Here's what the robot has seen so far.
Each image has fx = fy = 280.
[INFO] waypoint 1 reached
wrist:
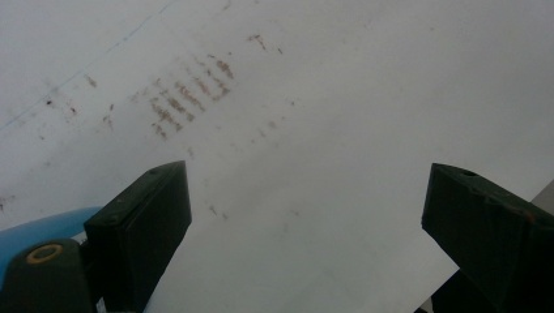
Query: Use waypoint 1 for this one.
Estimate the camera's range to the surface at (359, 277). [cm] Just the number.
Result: 21.9
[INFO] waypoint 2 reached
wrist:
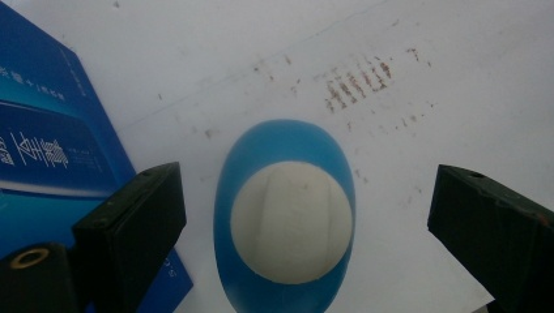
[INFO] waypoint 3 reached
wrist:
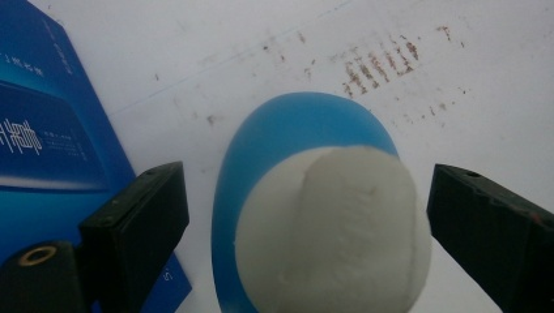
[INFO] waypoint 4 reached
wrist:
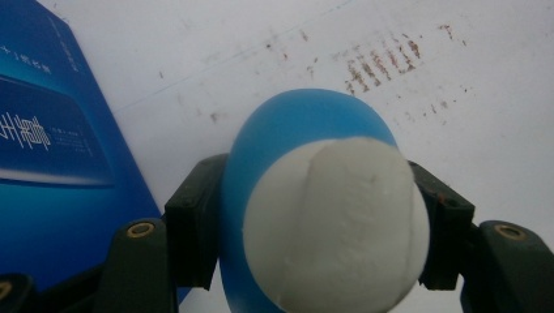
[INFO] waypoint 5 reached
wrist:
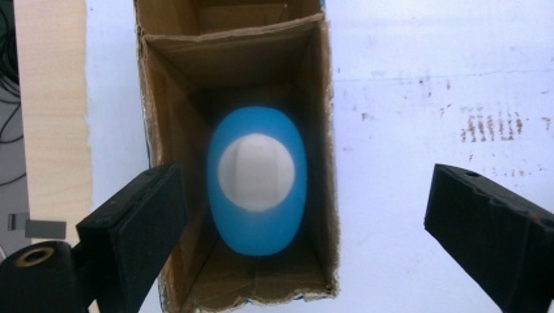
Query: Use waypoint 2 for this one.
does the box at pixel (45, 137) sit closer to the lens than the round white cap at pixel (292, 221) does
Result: No
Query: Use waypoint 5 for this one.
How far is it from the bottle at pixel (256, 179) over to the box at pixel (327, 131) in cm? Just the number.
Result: 4.7
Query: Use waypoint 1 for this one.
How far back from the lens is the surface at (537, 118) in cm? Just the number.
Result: 23.8
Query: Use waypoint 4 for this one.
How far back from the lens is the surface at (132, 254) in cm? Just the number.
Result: 5.9
